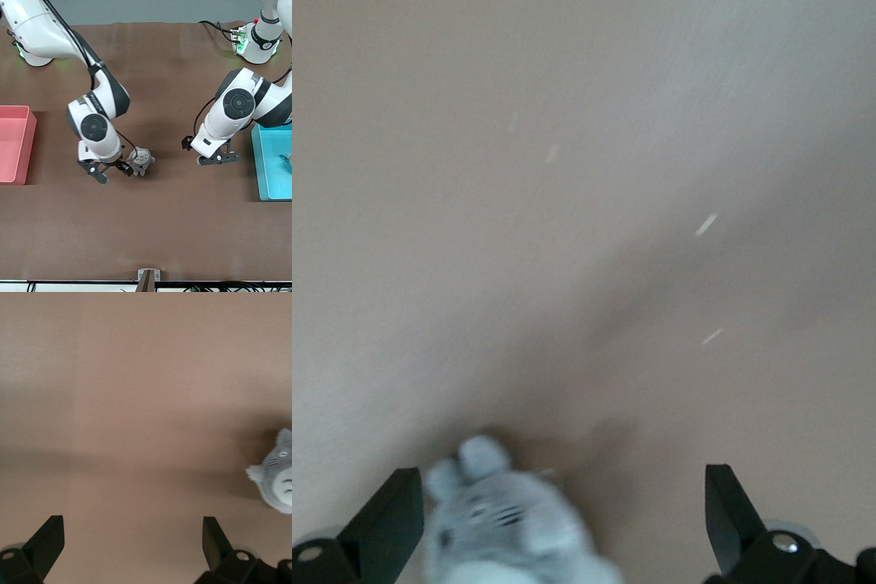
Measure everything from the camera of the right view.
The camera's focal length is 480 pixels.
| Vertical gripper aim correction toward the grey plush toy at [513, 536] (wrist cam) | down |
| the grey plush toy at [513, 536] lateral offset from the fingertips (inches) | left: 1.1 |
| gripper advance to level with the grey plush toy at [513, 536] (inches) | 2.0 |
